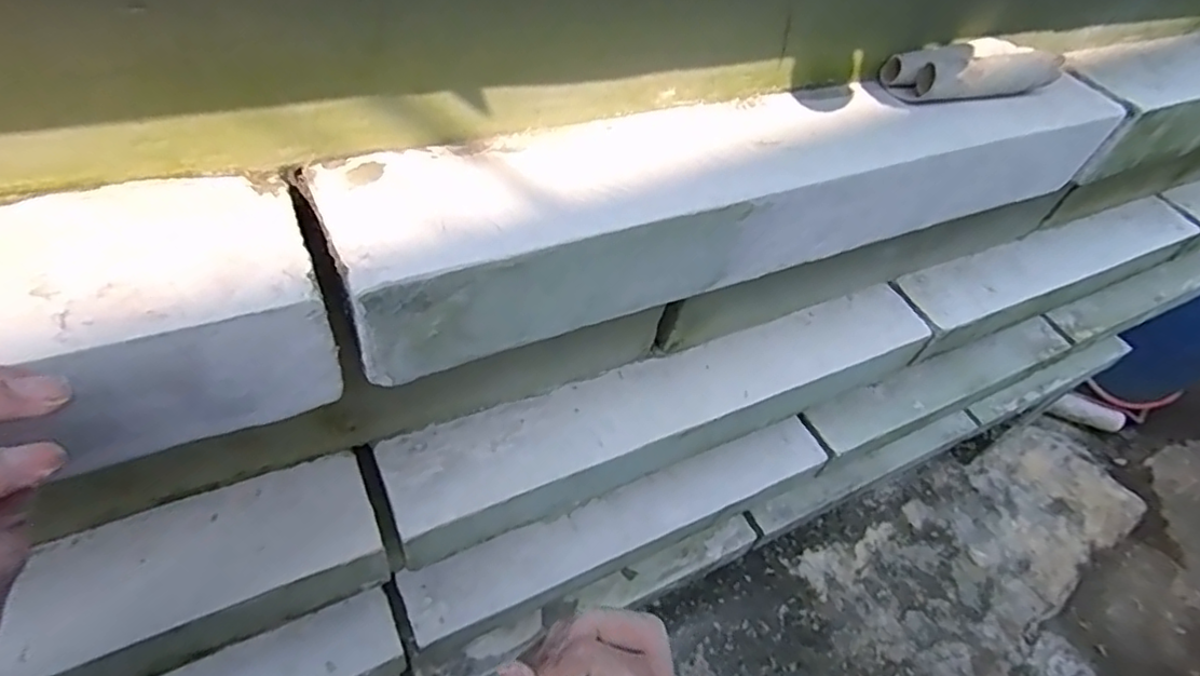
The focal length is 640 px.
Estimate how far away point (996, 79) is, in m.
0.45
